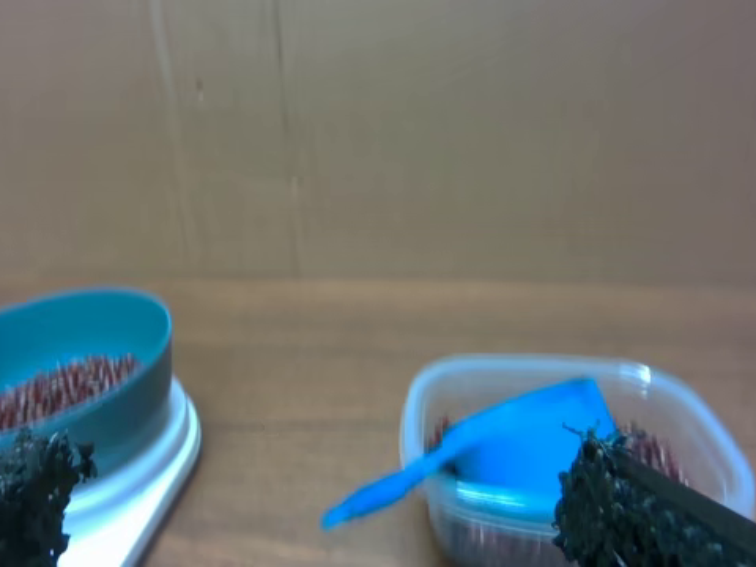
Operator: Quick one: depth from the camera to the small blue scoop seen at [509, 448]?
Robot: Roughly 9.3 in.
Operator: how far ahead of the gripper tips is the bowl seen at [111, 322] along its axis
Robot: Roughly 10.7 in ahead of the tips.
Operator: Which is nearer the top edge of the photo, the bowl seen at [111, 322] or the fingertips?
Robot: The bowl seen at [111, 322] is nearer the top of the photo than the fingertips.
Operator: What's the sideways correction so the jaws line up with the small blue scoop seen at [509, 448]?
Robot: My estimate is 3.4 in right.
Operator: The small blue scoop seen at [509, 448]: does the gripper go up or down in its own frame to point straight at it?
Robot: It's down in the gripper's frame.
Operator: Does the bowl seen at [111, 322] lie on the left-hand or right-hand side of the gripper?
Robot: Left, as far as I can tell.
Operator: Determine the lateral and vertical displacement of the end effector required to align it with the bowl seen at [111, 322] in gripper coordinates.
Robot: Move the gripper 6.6 in left and 4.8 in down.
